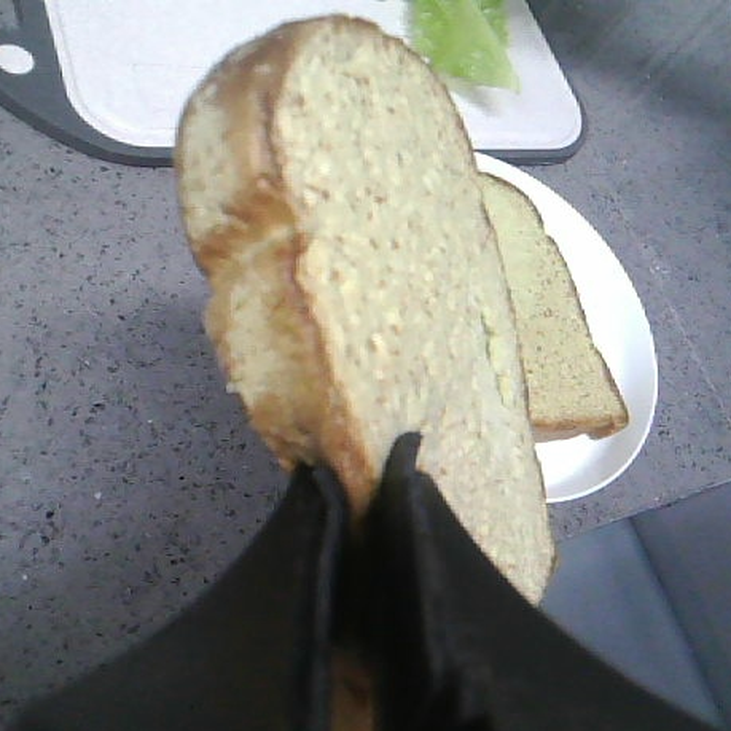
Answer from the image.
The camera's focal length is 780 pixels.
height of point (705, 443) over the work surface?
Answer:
0 mm
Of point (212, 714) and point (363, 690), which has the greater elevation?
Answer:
point (212, 714)
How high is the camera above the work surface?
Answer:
276 mm
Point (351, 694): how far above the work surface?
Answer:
164 mm
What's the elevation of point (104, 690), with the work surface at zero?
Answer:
207 mm
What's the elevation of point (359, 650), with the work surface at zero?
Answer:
167 mm
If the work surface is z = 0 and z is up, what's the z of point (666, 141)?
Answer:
0 mm
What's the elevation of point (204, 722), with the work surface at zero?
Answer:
215 mm
